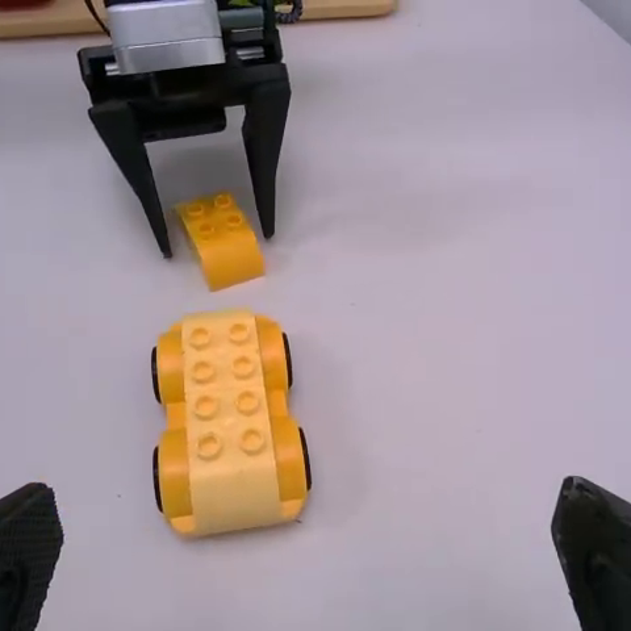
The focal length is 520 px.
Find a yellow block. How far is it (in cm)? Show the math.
Location: (218, 230)
Edges: (205, 198), (240, 282)
Size in the image = √((240 − 205)² + (282 − 198)²) = 91 px
True size ≈ 5.3 cm
Distance from the camera = focal length × true size ÷ size in the image = 520 × 5.3 ÷ 91 = 30.3 cm
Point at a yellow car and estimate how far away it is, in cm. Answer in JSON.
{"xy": [230, 454], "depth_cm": 18.9}
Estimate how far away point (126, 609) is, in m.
0.193
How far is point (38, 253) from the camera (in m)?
0.289
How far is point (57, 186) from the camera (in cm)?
32.0
